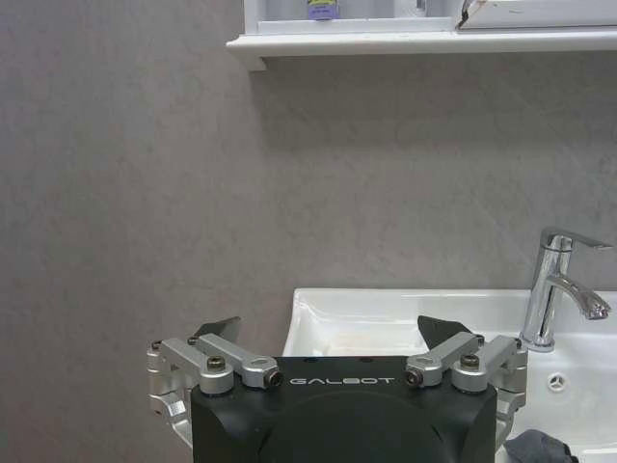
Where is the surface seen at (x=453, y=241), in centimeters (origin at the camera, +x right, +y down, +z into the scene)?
(24.4, 0.9, 64.1)

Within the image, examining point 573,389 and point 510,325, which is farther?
point 510,325

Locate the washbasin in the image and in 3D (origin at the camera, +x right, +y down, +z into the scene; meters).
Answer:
(386, 307), at (0.128, 0.119, 0.636)

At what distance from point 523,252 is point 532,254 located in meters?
0.015

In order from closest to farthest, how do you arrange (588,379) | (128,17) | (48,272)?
1. (588,379)
2. (128,17)
3. (48,272)

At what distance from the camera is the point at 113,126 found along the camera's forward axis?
0.630 m

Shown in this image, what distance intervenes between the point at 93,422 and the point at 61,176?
50.0 cm

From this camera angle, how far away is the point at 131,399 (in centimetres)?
74.8

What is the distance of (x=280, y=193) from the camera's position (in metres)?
0.639

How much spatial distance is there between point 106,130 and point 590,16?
0.711 meters

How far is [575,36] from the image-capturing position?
458mm

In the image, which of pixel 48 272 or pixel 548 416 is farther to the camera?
pixel 48 272

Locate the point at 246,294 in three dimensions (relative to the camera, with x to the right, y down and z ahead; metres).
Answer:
(-0.114, 0.105, 0.684)

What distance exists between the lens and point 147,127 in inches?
24.68

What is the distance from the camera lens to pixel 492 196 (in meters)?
0.621

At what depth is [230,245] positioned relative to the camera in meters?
0.664

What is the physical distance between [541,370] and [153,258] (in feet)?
2.139

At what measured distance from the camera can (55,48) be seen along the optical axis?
1.992 feet
